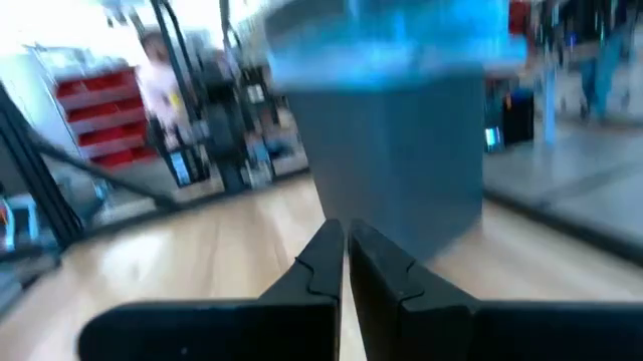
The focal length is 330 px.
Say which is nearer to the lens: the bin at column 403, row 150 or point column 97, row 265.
the bin at column 403, row 150

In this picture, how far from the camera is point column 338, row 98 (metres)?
0.312 m

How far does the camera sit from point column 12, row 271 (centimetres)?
60.6 cm

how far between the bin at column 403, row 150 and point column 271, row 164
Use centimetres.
53.8 cm

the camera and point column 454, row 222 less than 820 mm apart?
yes

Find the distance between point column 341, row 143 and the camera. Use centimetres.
33.9 cm

